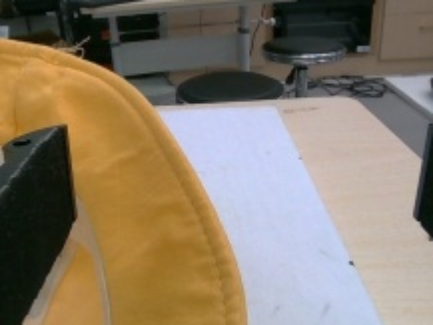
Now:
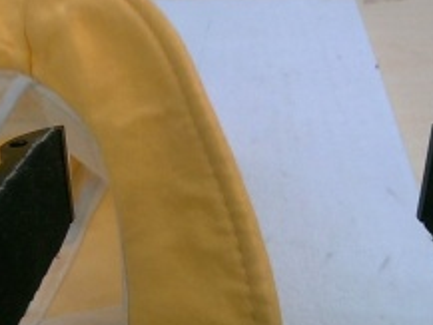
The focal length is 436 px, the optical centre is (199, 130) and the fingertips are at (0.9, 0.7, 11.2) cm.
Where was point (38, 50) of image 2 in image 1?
[25, 124]
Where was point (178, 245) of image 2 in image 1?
[154, 248]
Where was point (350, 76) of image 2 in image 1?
[278, 166]
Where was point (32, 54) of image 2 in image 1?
[19, 128]
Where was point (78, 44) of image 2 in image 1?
[62, 115]
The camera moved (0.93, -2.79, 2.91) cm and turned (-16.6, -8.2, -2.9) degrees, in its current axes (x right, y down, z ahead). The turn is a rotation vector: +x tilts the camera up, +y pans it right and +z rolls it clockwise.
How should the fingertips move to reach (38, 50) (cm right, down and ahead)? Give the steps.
In image 1: (25, 124)
Lens distortion: small
Without the rotation = (25, 124) rotated by (16.6, 8.2, 2.9) degrees = (91, -11)
Parallax in y = -11 − 50 = -61 px
Pixels from centre = -11 − 130 = -141 px
Depth = (focal length × move down − pixels from centre × move ahead) / parallax = (436 × (-2.79) − (-141) × 2.91) / (-61) = (-1216.44 − (-410.31)) / (-61) = -806.13 / (-61) = 13.2 cm
Right of the camera = (x − centre x) × depth / focal length = (38 − 199) × 13.2 / 436 = -4.9 cm
Down from the camera = (y − centre y) × depth / focal length = (50 − 130) × 13.2 / 436 = -2.4 cm
Offset = (right, down, depth) − fingertips = (-4.9, -2.4, 13.2) − (0.9, 0.7, 11.2) = (-5.8, -3.1, 2.0) cm
Would the fingertips close on that exact spot? no
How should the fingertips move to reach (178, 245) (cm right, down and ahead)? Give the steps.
In image 1: (154, 248)
Lens distortion: small
Without the rotation = (154, 248) rotated by (16.6, 8.2, 2.9) degrees = (215, 118)
Parallax in y = 118 − 245 = -127 px
Pixels from centre = 118 − 130 = -12 px
Depth = (focal length × move down − pixels from centre × move ahead) / parallax = (436 × (-2.79) − (-12) × 2.91) / (-127) = (-1216.44 − (-34.92)) / (-127) = -1181.52 / (-127) = 9.3 cm
Right of the camera = (x − centre x) × depth / focal length = (178 − 199) × 9.3 / 436 = -0.4 cm
Down from the camera = (y − centre y) × depth / focal length = (245 − 130) × 9.3 / 436 = 2.5 cm
Offset = (right, down, depth) − fingertips = (-0.4, 2.5, 9.3) − (0.9, 0.7, 11.2) = (-1.3, 1.8, -1.9) cm
Would the fingertips close on that exact spot? maybe
